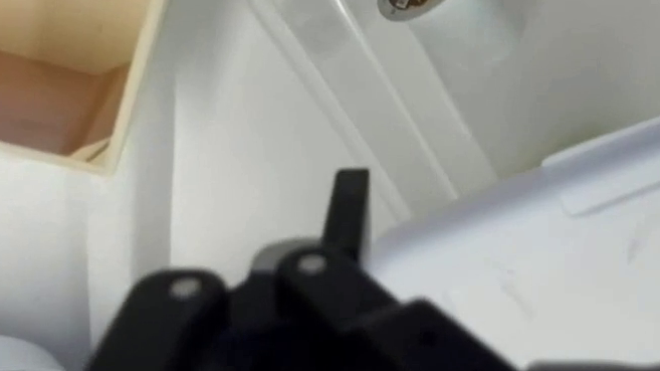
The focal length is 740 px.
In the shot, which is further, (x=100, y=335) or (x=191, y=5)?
(x=100, y=335)

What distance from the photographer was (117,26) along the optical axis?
1.041ft

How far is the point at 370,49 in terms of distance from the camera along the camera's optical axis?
1.103 feet

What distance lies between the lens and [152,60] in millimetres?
336

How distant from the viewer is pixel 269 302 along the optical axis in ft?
0.389

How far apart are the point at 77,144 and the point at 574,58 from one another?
0.724 ft

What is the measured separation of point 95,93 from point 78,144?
40 millimetres

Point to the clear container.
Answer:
(614, 16)

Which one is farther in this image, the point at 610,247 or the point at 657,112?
the point at 657,112

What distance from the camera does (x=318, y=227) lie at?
15.58 inches

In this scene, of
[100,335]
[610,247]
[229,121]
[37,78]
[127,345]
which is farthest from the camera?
[100,335]

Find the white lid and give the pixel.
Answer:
[644,257]

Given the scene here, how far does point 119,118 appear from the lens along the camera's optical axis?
0.273 m

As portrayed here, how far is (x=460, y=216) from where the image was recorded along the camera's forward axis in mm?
229

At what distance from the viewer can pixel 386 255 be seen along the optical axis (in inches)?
9.17

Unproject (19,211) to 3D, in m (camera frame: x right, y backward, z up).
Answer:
(-0.146, -0.372, -0.011)

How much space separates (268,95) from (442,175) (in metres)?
0.099

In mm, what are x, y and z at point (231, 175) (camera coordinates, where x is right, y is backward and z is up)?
(-48, -374, 6)

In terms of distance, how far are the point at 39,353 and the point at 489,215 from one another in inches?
10.40
